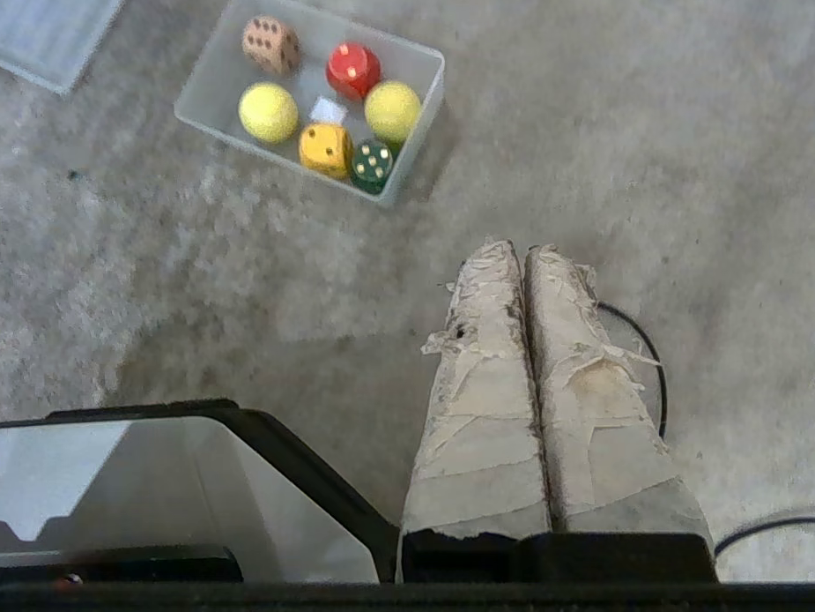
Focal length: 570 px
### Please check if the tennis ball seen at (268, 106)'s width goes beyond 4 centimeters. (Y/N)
Y

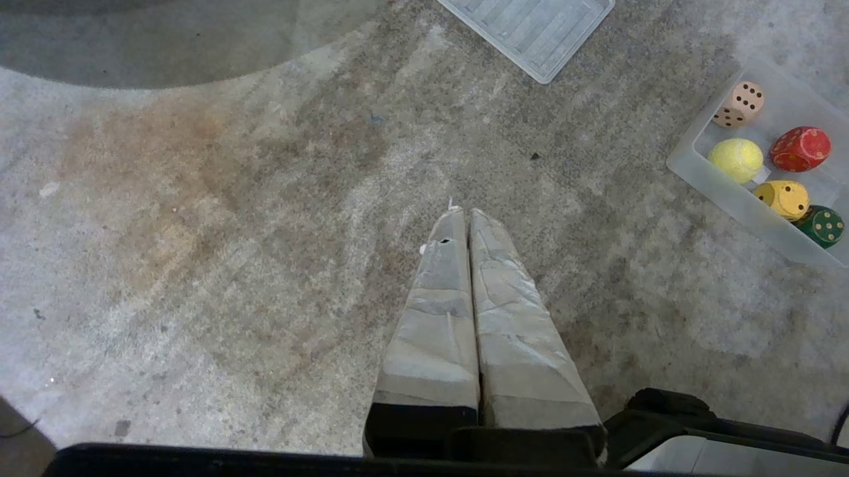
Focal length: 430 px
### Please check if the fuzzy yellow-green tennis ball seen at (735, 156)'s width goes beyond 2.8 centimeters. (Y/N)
Y

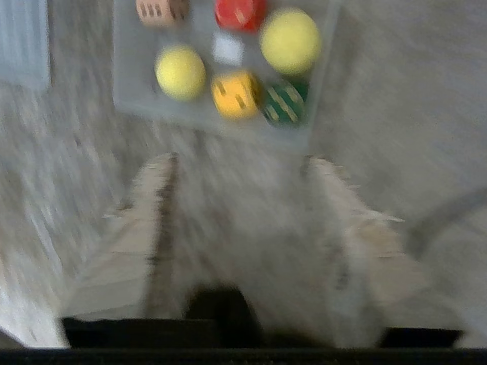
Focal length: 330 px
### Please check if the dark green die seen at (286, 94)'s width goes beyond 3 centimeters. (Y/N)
Y

